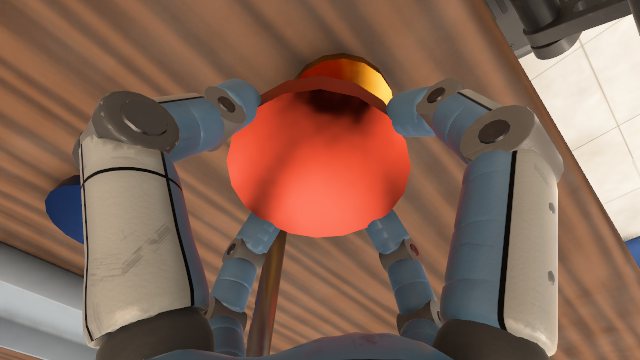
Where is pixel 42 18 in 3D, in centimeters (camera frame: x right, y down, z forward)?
(-13.8, -8.0, 15.3)

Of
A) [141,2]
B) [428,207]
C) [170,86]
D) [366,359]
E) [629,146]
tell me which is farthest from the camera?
[629,146]

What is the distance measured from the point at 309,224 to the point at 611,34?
3.589ft

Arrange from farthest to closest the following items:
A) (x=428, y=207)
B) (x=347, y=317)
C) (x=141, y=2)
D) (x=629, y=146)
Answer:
(x=629, y=146)
(x=347, y=317)
(x=428, y=207)
(x=141, y=2)

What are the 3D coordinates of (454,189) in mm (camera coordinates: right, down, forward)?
(93, 7, 213)

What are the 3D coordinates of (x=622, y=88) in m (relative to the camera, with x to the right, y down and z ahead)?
(0.877, -0.265, 0.890)

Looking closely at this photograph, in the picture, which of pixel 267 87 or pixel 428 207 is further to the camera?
pixel 428 207

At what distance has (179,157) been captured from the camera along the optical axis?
7.1 cm

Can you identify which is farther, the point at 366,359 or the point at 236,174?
the point at 236,174

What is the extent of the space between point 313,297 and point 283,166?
0.726 feet

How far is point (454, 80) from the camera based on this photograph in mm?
85

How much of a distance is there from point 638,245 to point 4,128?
1.842 m

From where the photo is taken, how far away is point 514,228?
0.159 ft

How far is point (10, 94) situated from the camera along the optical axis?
178 millimetres

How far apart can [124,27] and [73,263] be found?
231 millimetres

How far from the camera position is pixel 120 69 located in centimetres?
16.7

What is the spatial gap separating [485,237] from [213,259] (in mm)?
256

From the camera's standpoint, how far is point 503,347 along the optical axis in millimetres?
41

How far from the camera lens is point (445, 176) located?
207 mm

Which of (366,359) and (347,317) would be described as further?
(347,317)

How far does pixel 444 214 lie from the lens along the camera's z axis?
22.8 centimetres

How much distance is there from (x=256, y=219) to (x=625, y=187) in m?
1.498

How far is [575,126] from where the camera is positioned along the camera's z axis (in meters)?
0.968
